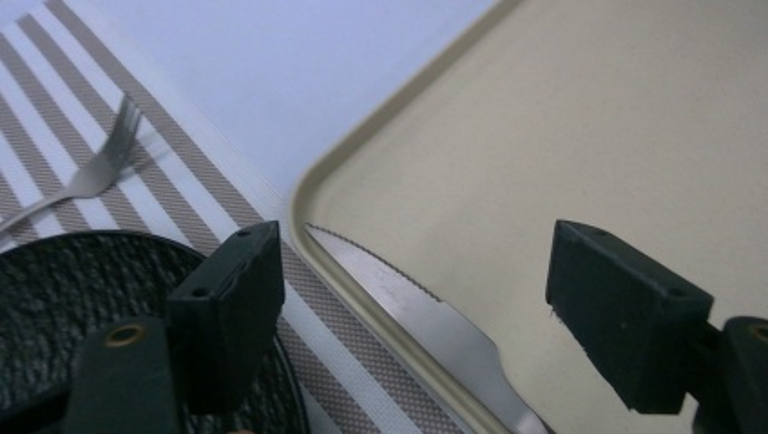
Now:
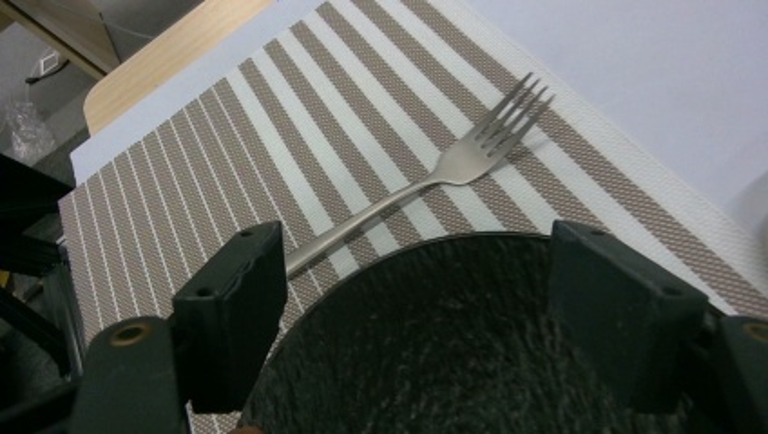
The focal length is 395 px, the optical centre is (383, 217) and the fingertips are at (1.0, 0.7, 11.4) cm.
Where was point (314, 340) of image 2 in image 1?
out of view
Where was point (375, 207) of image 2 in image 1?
[6, 223]
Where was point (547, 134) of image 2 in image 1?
[171, 146]
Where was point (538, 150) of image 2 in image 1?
[161, 160]
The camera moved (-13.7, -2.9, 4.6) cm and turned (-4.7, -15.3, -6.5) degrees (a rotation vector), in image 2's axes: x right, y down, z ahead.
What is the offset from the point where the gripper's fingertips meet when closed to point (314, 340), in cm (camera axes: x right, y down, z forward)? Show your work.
Same point in image 1: out of view, so can't triangulate
Depth by eye ≈ 17.3 cm
Right of the camera = (x - centre x) × depth / focal length = (314 - 383) × 17.3 / 395 = -3.0 cm
Down from the camera = (y - centre y) × depth / focal length = (340 - 217) × 17.3 / 395 = 5.4 cm
Offset = (right, down, depth) - fingertips = (-3.0, 5.4, 17.3) - (1.0, 0.7, 11.4) = (-4.0, 4.7, 5.9) cm
If I closed now, would that point be between the fingertips? no
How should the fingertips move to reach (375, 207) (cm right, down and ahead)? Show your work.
Same point in image 1: (6, 223)
Lens distortion: small
Without the rotation = (6, 223) rotated by (4.7, 15.3, 6.5) degrees = (171, 162)
Shift in x = 171 - 375 = -204 px
Pixels from centre = 171 - 383 = -212 px
Depth = (focal length × move right - pixels from centre × move ahead) / shift = (395 × (-13.7) - (-212) × 4.6) / (-204) = (-5411.5 - (-975.2)) / (-204) = -4436.3 / (-204) = 21.7 cm
Right of the camera = (x - centre x) × depth / focal length = (375 - 383) × 21.7 / 395 = -0.4 cm
Down from the camera = (y - centre y) × depth / focal length = (207 - 217) × 21.7 / 395 = -0.5 cm
Offset = (right, down, depth) - fingertips = (-0.4, -0.5, 21.7) - (1.0, 0.7, 11.4) = (-1.4, -1.2, 10.3) cm
If I closed now, would that point be between the fingertips? no
